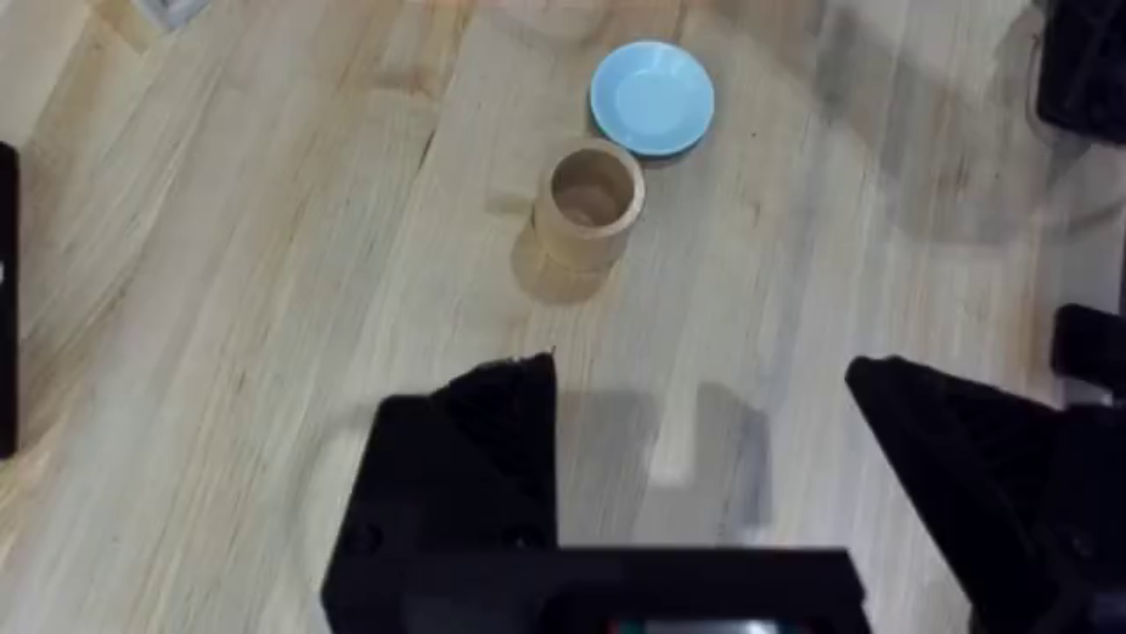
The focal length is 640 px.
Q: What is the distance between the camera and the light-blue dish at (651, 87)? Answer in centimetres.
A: 41.1
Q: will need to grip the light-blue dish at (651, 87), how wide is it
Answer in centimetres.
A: 7.8
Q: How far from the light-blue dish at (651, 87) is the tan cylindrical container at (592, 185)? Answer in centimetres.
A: 8.8
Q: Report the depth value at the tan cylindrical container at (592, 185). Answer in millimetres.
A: 376
